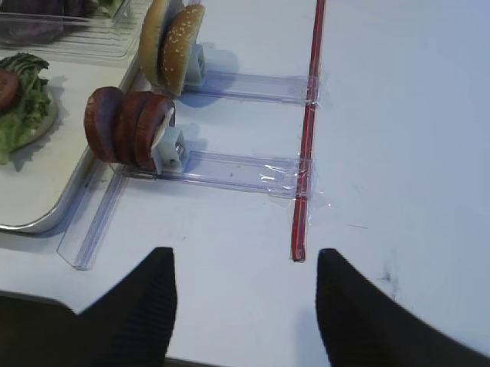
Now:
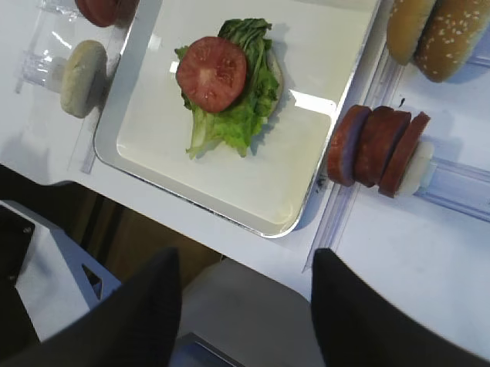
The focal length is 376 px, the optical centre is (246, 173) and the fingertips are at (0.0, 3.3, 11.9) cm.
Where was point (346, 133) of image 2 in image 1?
[101, 96]
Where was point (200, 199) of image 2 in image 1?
out of view
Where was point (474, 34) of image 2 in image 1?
[189, 35]
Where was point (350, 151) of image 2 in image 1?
[108, 118]
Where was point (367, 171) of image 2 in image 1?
[123, 137]
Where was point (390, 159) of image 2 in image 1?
[141, 118]
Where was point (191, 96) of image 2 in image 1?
out of view
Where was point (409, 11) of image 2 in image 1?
[149, 24]
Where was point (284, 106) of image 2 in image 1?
[57, 129]
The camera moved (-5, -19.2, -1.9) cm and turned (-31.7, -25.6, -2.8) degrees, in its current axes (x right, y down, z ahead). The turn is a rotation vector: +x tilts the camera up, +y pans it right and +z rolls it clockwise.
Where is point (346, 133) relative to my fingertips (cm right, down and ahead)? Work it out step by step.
In image 1: (101, 96)
Lens distortion: small
With the camera's turn undone = (101, 96) rotated by (31.7, 25.6, 2.8) degrees = (274, -170)
Disparity in y = -170 − 133 = -303 px
Pixels from centre = -170 − 173 = -343 px
Depth = (focal length × move down − pixels from centre × move ahead) ÷ disparity = (376 × (-19.2) − (-343) × (-1.9)) ÷ (-303) = (-7219.2 − 651.7) ÷ (-303) = -7870.9 ÷ (-303) = 26.0 cm
Right of the camera = (x − centre x) × depth ÷ focal length = (346 − 246) × 26.0 ÷ 376 = 6.9 cm
Down from the camera = (y − centre y) × depth ÷ focal length = (133 − 173) × 26.0 ÷ 376 = -2.8 cm
From the fingertips = (right, down, depth) − fingertips = (6.9, -2.8, 26.0) − (0.0, 3.3, 11.9) = (6.9, -6.1, 14.1) cm
Would the fingertips close on that exact spot? no
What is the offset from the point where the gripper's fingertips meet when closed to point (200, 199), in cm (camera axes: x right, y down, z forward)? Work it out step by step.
In image 1: out of view, so can't triangulate
Estimated depth ≈ 37.1 cm
Right of the camera = (x − centre x) × depth ÷ focal length = (200 − 246) × 37.1 ÷ 376 = -4.5 cm
Down from the camera = (y − centre y) × depth ÷ focal length = (199 − 173) × 37.1 ÷ 376 = 2.6 cm
From the fingertips = (right, down, depth) − fingertips = (-4.5, 2.6, 37.1) − (0.0, 3.3, 11.9) = (-4.5, -0.7, 25.2) cm
Would the fingertips close on that exact spot? no
